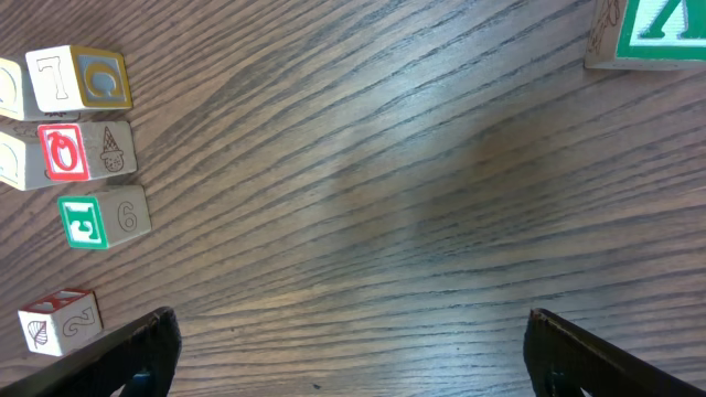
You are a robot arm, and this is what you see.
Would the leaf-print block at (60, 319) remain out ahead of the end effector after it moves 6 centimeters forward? yes
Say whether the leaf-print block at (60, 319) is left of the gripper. yes
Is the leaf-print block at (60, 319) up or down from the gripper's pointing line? down
